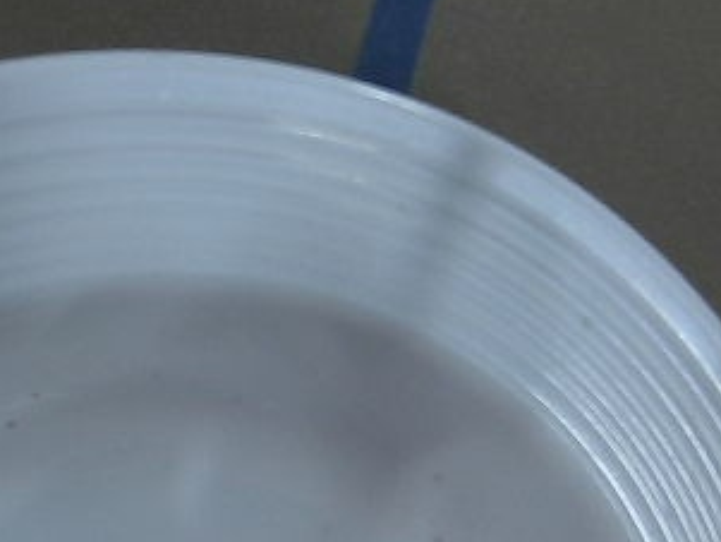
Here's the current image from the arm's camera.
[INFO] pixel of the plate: column 176, row 166
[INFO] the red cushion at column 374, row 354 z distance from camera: no red cushion visible
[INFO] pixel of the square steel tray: not in this picture
